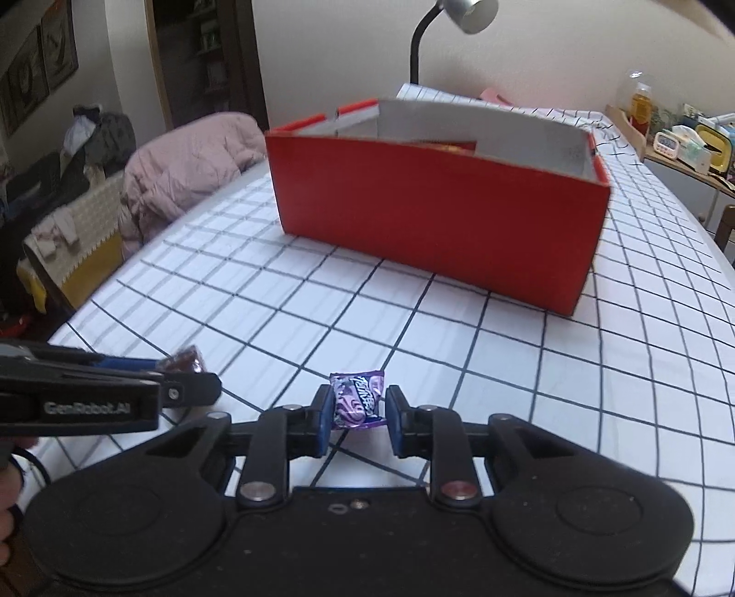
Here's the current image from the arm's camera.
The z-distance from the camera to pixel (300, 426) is 9.7 cm.
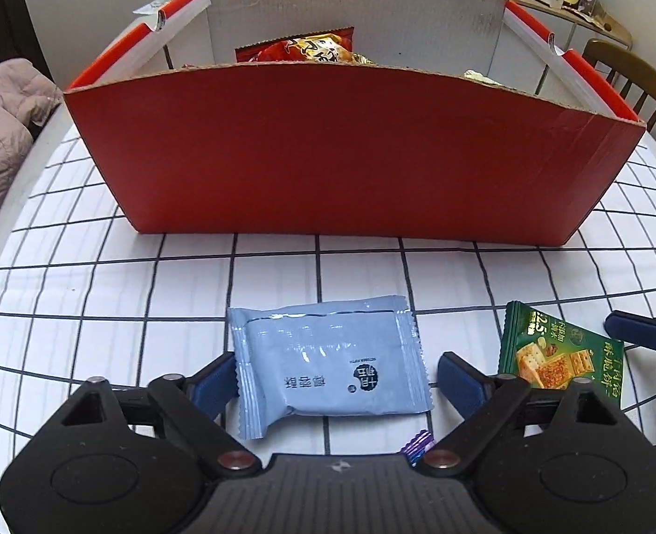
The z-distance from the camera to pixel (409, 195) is 16.4 cm.
